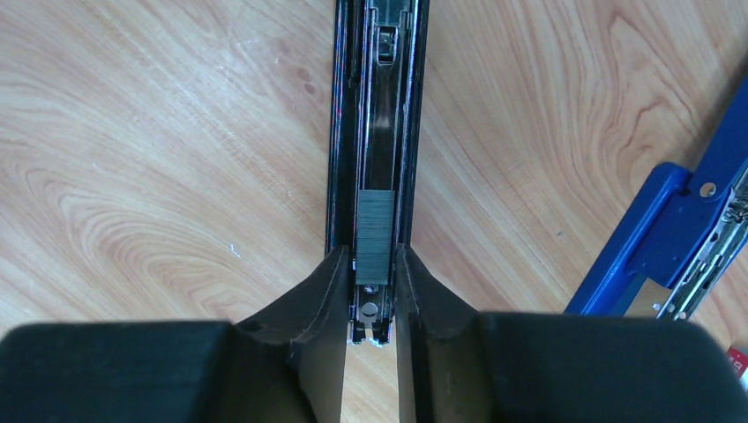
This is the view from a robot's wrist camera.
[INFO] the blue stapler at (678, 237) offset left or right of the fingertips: 13 cm to the right
